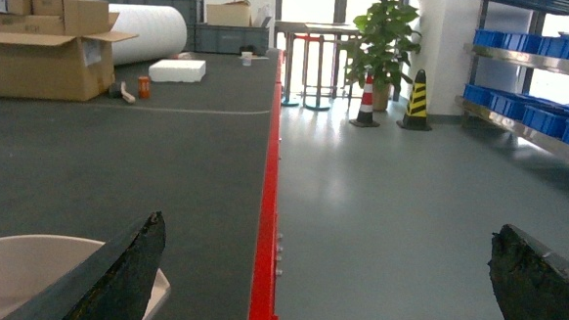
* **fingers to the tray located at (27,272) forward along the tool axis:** 6.0 in.
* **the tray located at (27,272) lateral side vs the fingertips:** Left.
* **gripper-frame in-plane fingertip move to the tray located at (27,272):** Left: 9.2 in, down: 8.3 in.
